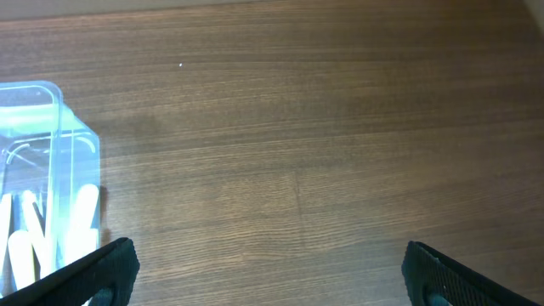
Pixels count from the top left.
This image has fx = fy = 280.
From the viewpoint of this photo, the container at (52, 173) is 23.7 cm away.
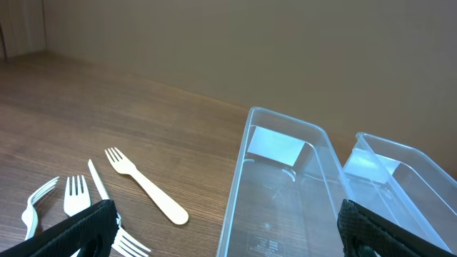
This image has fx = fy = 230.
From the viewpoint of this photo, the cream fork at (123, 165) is 33.2 cm away.
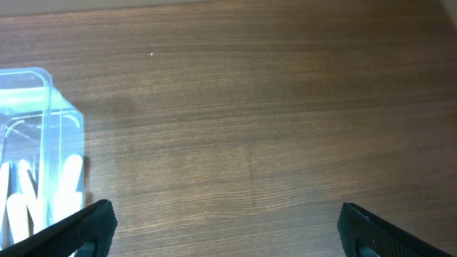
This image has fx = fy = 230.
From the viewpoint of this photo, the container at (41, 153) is 23.5 cm away.
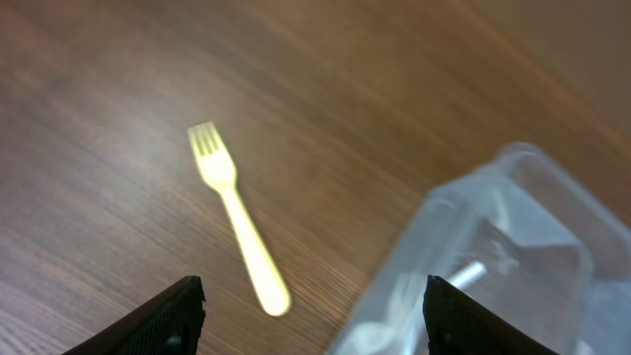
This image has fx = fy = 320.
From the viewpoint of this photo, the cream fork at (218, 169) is 25.9 cm away.
